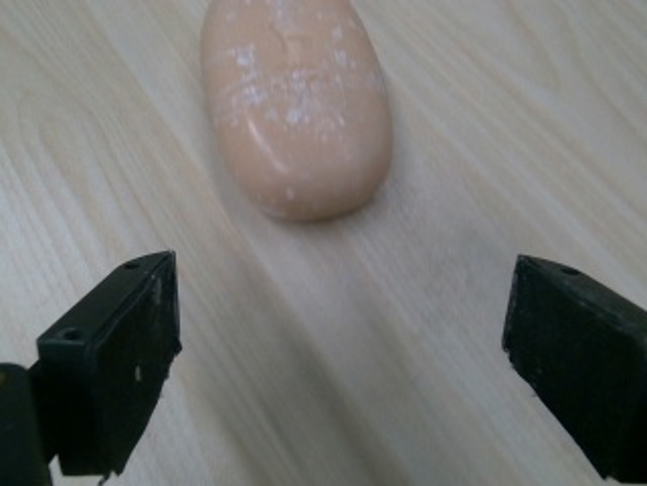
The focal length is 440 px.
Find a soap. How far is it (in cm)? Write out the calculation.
Pixel: (298, 100)
Opposite edges: (209, 110), (389, 110)
Span in the image = 389 - 209 = 180 px
Actual span ≈ 5.6 cm
Depth = focal length · actual span / span in the image = 440 · 5.6 / 180 = 13.7 cm
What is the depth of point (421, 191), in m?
0.152
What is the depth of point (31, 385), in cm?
6.2
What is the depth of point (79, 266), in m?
0.143
